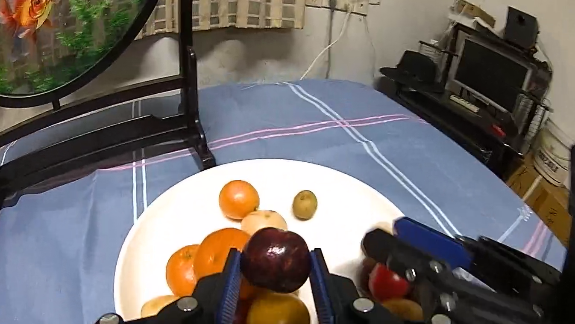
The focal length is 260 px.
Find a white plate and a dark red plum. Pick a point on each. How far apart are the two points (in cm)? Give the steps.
White plate: pixel (132, 258), depth ≈ 18.2 cm
Dark red plum: pixel (276, 265), depth ≈ 10.5 cm
Offset in the image plane ≈ 11.6 cm
Depth offset = 18.2 - 10.5 = 7.7 cm
Distance = √(offset in the image plane² + depth offset²) = √(11.6² + 7.7²) = 13.9 cm
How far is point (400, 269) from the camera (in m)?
0.115
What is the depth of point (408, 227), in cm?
15.3
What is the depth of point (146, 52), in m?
0.744
